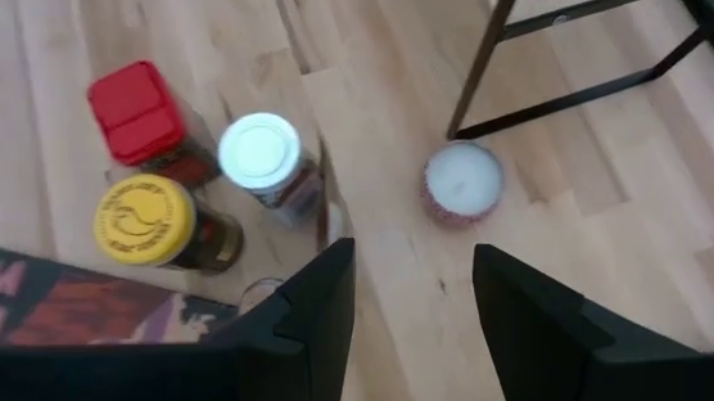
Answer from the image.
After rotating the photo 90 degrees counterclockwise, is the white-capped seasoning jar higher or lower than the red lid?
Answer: higher
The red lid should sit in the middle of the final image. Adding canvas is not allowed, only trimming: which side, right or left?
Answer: right
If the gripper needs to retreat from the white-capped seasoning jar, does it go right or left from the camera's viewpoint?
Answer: right
